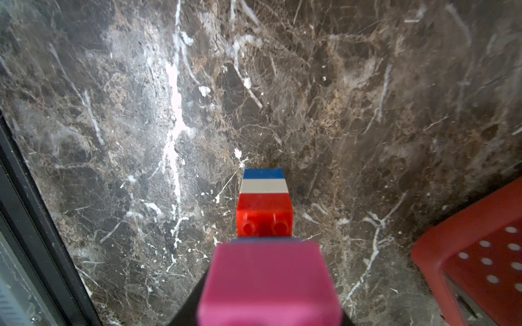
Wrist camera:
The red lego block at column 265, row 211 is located 2.6 cm from the end effector's fingertips.
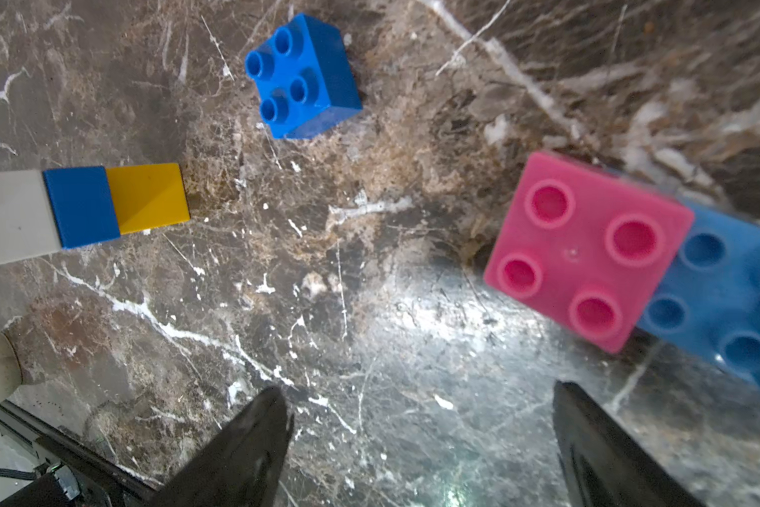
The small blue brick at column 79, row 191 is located 16.8 cm from the end effector's fingertips.
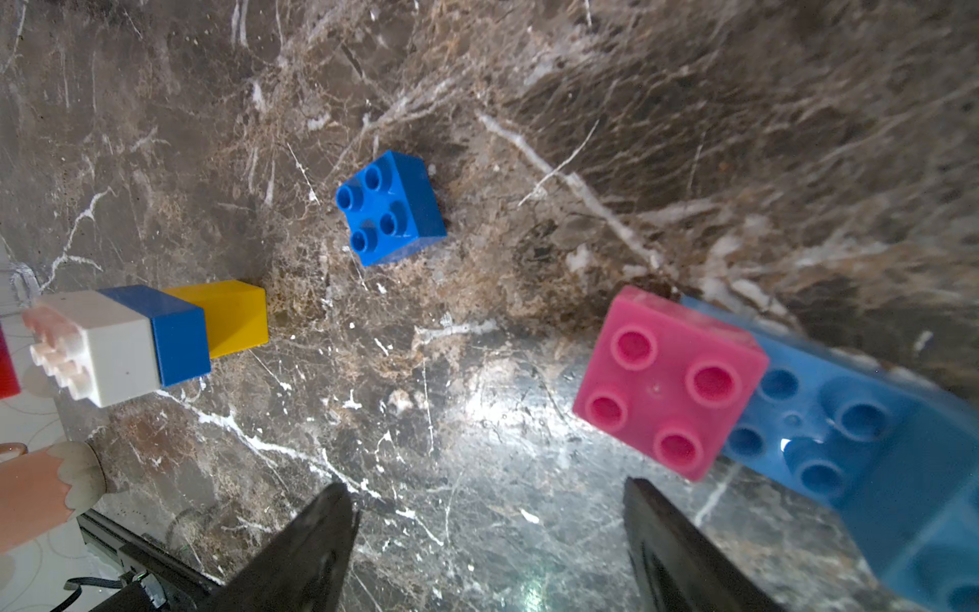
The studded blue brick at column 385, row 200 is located 10.0 cm from the end effector's fingertips.
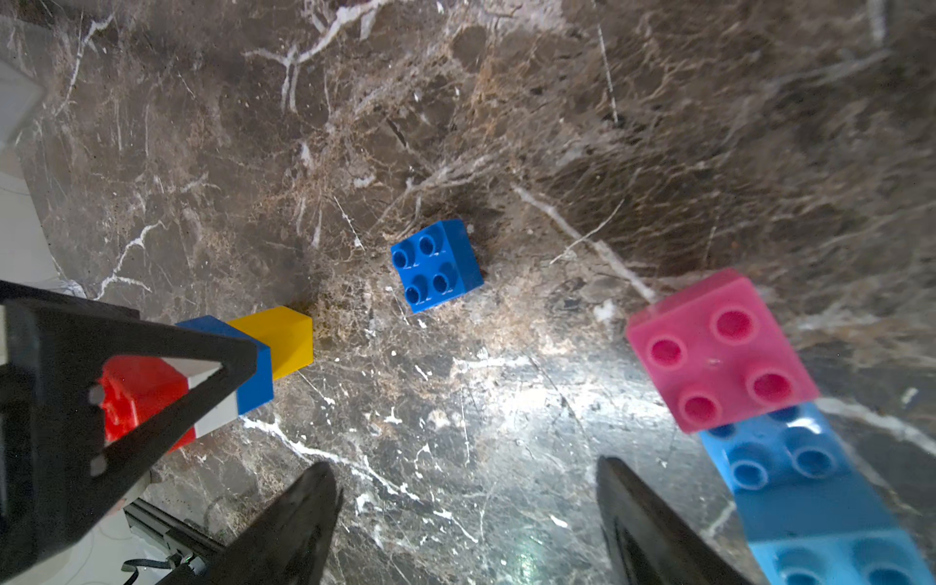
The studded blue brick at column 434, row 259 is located 8.1 cm from the end effector's fingertips.
